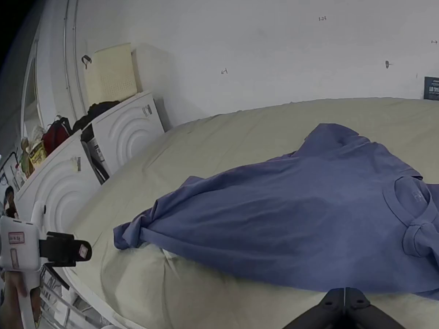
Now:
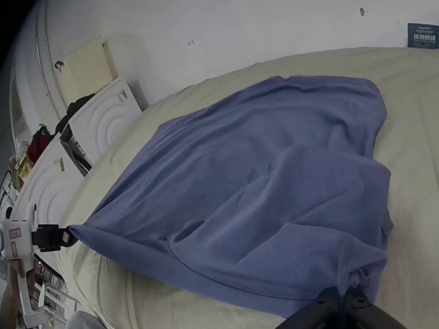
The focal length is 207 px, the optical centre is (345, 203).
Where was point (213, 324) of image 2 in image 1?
hidden
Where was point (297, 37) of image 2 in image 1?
[327, 82]
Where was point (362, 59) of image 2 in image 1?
[396, 112]
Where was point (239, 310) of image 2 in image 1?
[385, 298]
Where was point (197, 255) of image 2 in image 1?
[344, 260]
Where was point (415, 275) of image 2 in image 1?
out of view
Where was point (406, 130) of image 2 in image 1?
out of view
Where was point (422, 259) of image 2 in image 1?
out of view
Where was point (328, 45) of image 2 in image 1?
[354, 93]
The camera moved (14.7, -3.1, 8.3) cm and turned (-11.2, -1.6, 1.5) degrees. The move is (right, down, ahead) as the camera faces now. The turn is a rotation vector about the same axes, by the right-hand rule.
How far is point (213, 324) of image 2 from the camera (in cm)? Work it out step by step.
Match in image 1: hidden, so can't triangulate
Depth by eye ≈ 14.3 cm
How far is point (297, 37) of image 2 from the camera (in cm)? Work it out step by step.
Match in image 1: (327, 82)
Lens distortion: too large to triangulate
Depth by eye ≈ 81.1 cm
